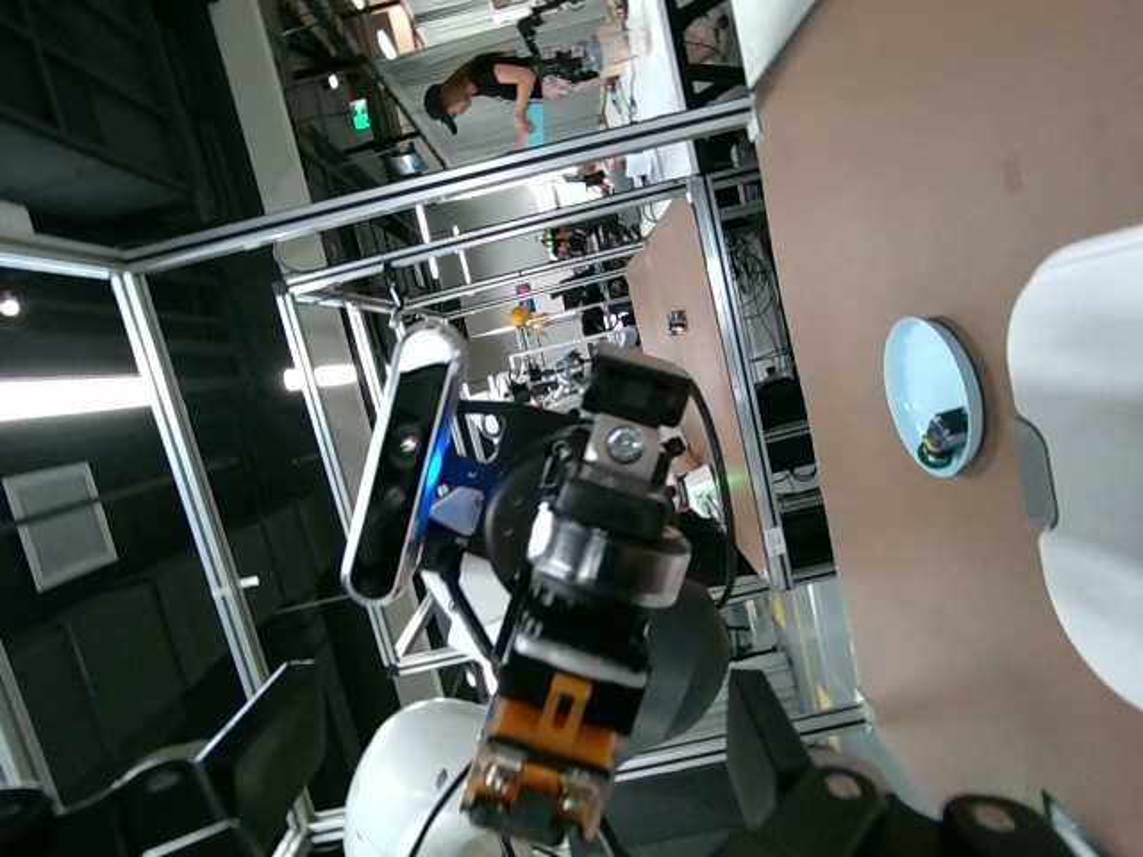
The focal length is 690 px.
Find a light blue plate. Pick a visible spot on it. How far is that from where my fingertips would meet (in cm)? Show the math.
Where the fingertips would meet: pixel (530, 682), depth ≈ 16.4 cm
Light blue plate: pixel (931, 375), depth ≈ 76.9 cm
Ahead = object depth − fingertip depth = 76.9 − 16.4 = 60.5 cm
Right of the fingertips ≈ 40.8 cm
Down from the fingertips ≈ -12.2 cm
Distance = √(ahead² + right² + down²) = √(60.5² + 40.8² + (-12.2)²) = 74.0 cm
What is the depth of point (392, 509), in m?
0.289
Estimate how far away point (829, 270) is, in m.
1.038
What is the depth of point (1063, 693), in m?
0.673
